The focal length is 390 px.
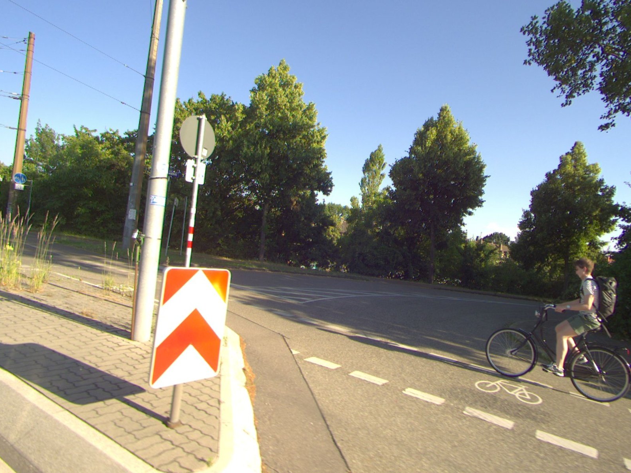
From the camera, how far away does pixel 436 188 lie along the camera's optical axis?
27.3 meters

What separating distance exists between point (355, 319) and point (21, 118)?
26569 mm

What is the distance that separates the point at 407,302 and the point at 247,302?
7.36m

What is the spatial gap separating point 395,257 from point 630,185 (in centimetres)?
1606

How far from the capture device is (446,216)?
28719mm

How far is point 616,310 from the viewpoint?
196 inches

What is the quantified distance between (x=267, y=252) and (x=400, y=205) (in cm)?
1058

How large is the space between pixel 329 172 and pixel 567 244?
64.2 feet

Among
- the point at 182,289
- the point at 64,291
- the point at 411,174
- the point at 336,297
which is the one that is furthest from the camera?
the point at 411,174

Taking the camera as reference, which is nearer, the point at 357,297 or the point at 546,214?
the point at 357,297

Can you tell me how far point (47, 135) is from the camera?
29.0 m

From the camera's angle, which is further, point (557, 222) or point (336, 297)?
point (557, 222)

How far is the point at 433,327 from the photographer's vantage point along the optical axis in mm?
9688

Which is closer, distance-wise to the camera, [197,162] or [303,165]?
[197,162]

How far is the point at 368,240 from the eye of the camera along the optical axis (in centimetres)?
2763

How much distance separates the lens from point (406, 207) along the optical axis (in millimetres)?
25647

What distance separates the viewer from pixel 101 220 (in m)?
24.4

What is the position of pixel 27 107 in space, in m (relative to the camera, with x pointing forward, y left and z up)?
(25.61, 17.86, 7.72)

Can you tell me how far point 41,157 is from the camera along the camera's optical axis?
2878 cm

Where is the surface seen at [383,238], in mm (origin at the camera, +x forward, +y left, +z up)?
(27915, -4968, -136)

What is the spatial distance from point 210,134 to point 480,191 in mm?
25898

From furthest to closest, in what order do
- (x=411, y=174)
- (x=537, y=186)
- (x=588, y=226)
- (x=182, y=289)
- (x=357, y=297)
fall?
(x=537, y=186), (x=588, y=226), (x=411, y=174), (x=357, y=297), (x=182, y=289)

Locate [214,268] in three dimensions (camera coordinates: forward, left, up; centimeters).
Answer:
(1716, 435, -135)
